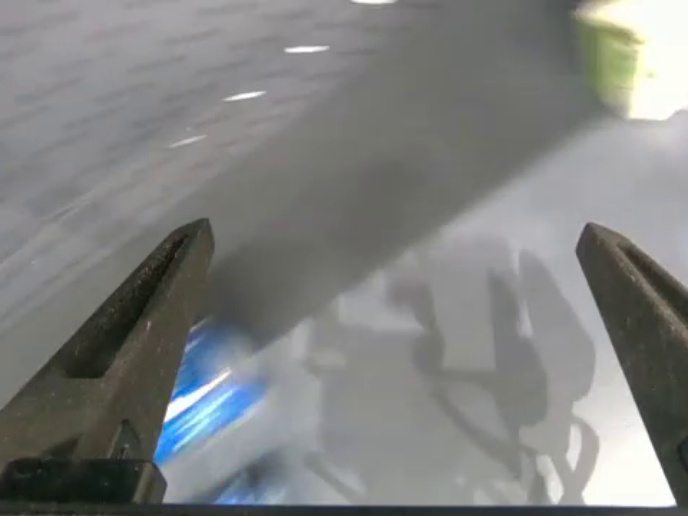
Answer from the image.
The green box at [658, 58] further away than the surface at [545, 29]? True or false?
false
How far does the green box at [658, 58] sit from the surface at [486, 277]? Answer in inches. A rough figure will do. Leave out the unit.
5
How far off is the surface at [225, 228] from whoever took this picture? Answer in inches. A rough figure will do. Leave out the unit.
13
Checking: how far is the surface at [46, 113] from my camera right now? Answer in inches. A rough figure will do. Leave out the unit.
11
